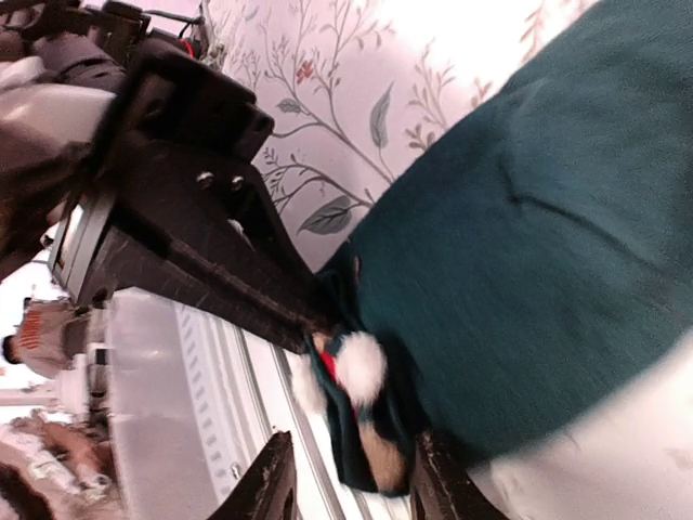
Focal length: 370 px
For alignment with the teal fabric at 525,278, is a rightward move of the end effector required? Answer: yes
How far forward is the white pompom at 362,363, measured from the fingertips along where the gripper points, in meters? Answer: Looks like 0.015 meters.
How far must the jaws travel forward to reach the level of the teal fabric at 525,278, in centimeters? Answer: About 0.9 centimeters.
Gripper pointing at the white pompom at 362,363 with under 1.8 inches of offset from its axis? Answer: yes
